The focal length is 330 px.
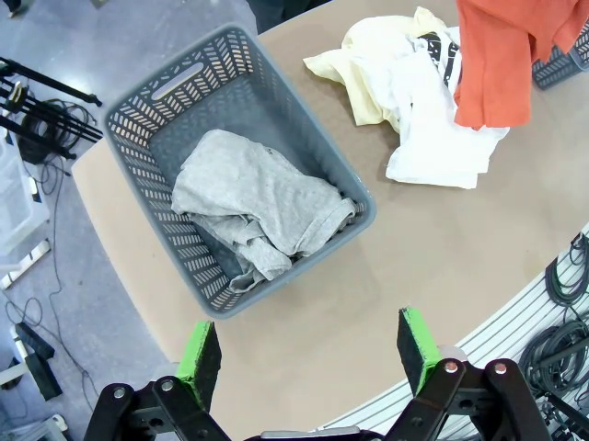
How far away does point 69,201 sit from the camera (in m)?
1.388

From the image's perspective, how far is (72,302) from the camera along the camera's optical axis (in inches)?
53.80

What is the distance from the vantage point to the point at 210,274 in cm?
42.2

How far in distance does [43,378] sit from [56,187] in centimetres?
103.8

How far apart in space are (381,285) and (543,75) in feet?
1.600

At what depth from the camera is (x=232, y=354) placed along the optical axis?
1.561 ft

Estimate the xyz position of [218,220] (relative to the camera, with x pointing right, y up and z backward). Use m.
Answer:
(-0.097, 0.000, -0.429)

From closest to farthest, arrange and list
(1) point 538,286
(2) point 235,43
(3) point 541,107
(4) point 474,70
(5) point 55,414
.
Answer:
(4) point 474,70 < (2) point 235,43 < (3) point 541,107 < (1) point 538,286 < (5) point 55,414

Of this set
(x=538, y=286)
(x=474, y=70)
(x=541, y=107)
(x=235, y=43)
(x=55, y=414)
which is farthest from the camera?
(x=55, y=414)

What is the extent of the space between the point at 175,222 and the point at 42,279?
1.539 m

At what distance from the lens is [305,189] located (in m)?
0.425

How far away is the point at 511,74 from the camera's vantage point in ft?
0.995

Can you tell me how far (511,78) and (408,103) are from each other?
0.466 ft

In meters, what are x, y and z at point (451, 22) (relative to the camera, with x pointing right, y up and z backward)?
(0.288, 0.361, -0.479)

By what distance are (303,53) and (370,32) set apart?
11.8cm

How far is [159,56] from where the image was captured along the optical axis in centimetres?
140.0

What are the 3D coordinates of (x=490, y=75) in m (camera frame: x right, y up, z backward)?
(0.235, 0.172, -0.318)

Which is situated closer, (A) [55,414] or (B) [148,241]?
(B) [148,241]

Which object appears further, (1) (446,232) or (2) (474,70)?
(1) (446,232)

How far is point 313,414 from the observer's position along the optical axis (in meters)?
0.468

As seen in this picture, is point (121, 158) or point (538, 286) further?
point (538, 286)

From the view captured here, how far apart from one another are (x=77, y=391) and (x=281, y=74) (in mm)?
1852

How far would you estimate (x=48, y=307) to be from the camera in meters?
1.371
